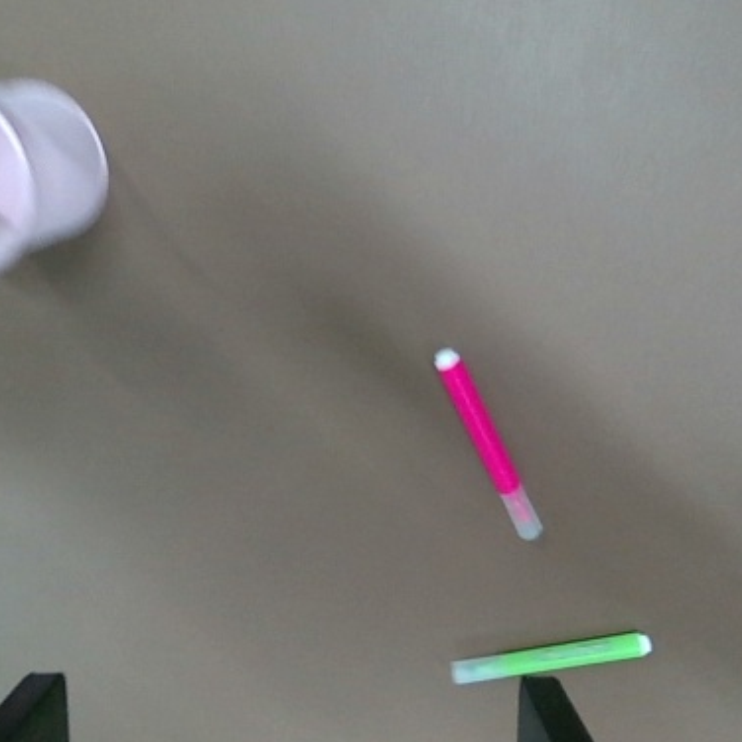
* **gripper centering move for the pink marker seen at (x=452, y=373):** Right by 7.2 centimetres, up by 5.5 centimetres
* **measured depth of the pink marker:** 43.9 centimetres
